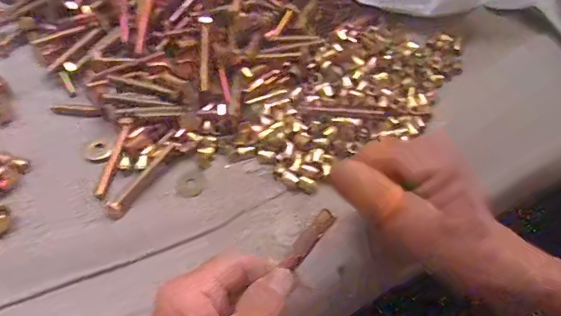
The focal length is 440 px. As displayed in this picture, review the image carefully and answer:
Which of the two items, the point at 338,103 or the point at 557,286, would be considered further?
the point at 338,103

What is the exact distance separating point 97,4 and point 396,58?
0.257m

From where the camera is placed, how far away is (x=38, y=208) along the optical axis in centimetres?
30.1

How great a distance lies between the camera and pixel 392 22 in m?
0.398

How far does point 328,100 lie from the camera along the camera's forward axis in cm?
33.6

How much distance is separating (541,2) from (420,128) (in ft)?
0.633

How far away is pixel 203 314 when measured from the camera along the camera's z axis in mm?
206

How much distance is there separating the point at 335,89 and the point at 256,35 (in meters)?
0.080

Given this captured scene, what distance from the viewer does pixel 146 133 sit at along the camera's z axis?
1.058 ft

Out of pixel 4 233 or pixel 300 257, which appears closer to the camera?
pixel 300 257

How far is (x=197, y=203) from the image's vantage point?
0.308 metres

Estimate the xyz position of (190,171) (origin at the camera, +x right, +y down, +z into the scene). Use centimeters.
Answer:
(-6.4, 0.9, 31.6)

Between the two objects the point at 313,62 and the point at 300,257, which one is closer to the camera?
the point at 300,257

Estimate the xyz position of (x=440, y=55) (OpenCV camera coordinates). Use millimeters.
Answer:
(142, -91, 379)

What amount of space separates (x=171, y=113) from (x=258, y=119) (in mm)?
65

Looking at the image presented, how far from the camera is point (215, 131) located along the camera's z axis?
32.4 centimetres

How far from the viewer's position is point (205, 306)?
209 mm

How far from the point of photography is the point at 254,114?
1.120 ft

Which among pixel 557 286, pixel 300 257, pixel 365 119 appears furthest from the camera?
pixel 365 119

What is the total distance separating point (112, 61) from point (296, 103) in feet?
0.495

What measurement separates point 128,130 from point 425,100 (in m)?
0.230

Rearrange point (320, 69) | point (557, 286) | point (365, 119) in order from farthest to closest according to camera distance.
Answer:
1. point (320, 69)
2. point (365, 119)
3. point (557, 286)

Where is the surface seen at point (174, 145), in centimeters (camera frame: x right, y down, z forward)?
(-7.6, -0.9, 32.0)
